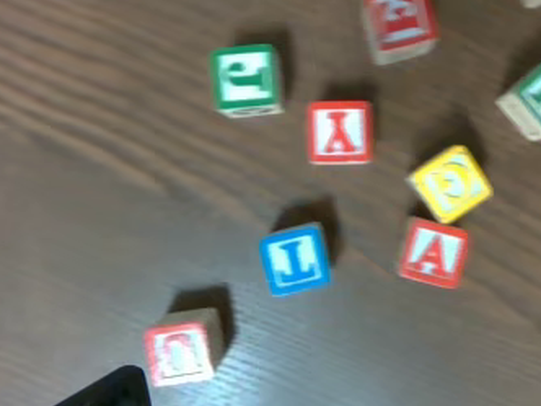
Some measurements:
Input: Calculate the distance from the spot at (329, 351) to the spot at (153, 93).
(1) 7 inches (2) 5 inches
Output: 1
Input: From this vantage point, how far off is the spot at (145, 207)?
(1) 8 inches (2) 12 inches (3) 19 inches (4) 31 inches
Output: 2
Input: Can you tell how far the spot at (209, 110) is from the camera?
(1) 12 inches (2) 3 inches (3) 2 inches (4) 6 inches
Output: 1
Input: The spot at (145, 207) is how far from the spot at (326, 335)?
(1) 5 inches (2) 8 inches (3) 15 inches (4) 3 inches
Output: 1
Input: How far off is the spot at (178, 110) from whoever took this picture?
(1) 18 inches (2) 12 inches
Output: 2
